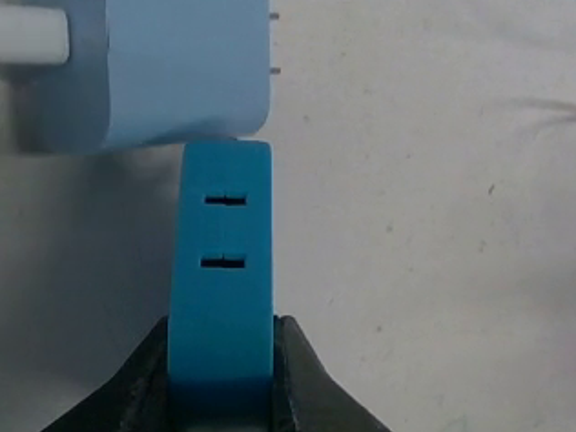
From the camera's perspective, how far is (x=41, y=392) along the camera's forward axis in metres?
0.159

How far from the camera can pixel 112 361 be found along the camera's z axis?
0.551 feet

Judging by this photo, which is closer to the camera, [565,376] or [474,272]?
[474,272]

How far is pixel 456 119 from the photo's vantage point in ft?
0.718

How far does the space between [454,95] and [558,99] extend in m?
0.051

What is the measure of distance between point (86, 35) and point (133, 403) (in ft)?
0.219

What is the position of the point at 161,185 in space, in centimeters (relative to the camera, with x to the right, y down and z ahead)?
(-3.0, -0.7, 16.8)

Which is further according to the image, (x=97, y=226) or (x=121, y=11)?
(x=97, y=226)

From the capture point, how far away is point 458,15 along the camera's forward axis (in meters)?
0.213

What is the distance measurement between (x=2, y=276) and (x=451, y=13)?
0.476 ft

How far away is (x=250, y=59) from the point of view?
0.474 feet

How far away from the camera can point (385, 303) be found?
0.702ft

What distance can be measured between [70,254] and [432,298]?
0.117 metres

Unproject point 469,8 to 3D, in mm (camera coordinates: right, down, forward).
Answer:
(55, -63, 215)

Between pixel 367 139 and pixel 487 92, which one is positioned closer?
pixel 367 139

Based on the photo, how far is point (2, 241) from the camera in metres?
0.150

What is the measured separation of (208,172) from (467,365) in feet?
0.482

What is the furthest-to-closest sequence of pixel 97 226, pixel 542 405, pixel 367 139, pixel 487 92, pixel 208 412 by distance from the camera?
1. pixel 542 405
2. pixel 487 92
3. pixel 367 139
4. pixel 97 226
5. pixel 208 412

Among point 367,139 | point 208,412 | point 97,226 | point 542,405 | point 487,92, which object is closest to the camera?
point 208,412

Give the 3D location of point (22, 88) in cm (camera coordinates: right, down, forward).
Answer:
(-5.6, -2.7, 14.7)

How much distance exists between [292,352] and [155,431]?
0.107 feet

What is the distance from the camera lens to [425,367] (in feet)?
0.747

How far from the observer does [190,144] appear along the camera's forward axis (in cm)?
12.9
